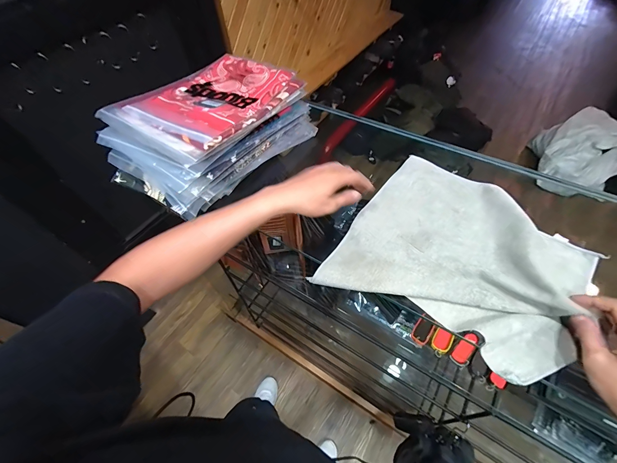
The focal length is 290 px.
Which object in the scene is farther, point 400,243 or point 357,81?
point 357,81

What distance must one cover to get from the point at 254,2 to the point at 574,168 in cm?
214.1

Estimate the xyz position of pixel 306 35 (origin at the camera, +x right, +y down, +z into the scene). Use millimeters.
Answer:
(-15, -1247, 1855)

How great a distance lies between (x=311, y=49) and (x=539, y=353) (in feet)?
6.913

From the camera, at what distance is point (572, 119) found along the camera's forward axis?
192.6cm

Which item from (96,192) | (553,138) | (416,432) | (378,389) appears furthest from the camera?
(553,138)

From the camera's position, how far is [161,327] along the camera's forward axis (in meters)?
1.595

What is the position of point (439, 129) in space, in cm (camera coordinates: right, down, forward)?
(99.5, -77.0, 221.5)

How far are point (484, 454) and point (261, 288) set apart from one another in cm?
110.7

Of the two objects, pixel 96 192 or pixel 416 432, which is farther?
pixel 416 432

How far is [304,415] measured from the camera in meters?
1.364

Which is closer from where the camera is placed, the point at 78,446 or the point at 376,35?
the point at 78,446

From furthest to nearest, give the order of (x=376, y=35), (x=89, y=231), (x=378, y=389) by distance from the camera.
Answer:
(x=376, y=35) → (x=378, y=389) → (x=89, y=231)

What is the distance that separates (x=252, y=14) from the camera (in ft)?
4.764

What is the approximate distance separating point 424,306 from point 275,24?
1759 mm

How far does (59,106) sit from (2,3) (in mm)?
312

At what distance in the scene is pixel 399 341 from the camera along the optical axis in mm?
860

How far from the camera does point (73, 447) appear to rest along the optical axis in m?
0.196

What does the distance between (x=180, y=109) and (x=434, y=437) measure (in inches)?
41.56

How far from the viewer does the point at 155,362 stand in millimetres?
1496

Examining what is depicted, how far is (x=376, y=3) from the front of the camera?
2308 millimetres

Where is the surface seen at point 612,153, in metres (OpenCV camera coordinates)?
(1.866, -0.479, 1.791)

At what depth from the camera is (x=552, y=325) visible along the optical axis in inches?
15.49
